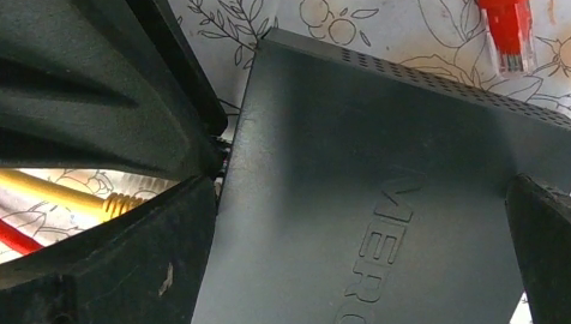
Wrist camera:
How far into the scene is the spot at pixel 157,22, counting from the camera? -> Looks like 5.3 in.
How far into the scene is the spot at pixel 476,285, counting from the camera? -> Looks like 6.2 in.
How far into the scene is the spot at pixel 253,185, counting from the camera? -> Looks like 6.0 in.
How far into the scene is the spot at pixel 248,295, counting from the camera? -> Looks like 6.5 in.
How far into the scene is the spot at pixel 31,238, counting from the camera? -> Looks like 7.7 in.
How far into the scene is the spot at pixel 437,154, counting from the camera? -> Looks like 5.6 in.
